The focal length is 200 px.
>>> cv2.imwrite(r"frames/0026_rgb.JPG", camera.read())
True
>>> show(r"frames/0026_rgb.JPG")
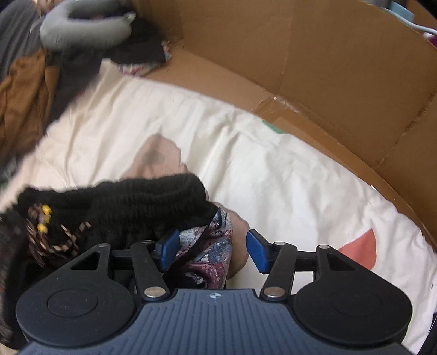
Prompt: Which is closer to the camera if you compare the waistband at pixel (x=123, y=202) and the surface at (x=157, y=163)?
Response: the waistband at pixel (x=123, y=202)

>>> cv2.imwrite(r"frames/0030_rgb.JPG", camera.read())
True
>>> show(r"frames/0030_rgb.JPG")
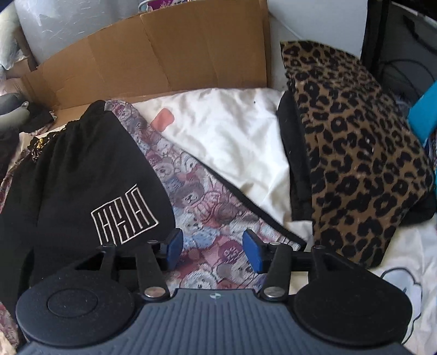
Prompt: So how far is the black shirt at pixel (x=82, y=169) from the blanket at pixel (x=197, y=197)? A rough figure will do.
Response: 9in

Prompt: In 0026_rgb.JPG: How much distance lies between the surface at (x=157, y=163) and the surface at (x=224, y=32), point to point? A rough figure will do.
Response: 11in

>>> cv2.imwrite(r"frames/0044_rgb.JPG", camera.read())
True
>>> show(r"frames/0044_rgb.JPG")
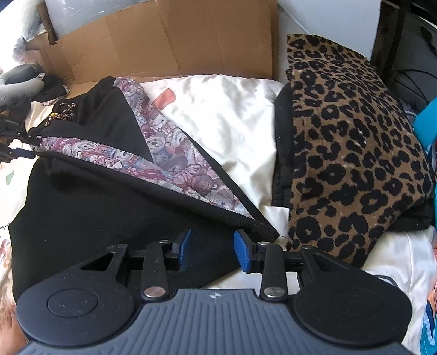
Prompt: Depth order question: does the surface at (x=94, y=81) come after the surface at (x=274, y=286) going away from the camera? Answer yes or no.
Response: yes

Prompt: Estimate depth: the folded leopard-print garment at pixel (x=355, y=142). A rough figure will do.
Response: 7in

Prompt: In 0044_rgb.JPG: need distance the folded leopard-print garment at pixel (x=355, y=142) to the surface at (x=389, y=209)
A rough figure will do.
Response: 3in

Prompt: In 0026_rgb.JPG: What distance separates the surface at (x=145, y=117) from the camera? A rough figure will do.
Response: 11in

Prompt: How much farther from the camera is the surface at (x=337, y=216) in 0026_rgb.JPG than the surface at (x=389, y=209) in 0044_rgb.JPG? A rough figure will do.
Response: 2in

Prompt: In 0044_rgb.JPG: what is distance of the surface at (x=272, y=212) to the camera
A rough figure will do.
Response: 9in

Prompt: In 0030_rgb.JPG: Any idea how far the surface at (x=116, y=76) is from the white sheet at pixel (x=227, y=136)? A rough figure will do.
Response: 15in

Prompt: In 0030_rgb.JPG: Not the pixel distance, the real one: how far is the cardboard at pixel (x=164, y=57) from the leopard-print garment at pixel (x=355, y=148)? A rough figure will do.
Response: 16in

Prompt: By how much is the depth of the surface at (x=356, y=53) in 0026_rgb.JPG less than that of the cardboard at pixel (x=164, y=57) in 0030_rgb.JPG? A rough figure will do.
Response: 8in

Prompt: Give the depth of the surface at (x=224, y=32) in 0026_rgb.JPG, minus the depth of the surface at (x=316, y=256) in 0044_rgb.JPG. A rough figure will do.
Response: 9in

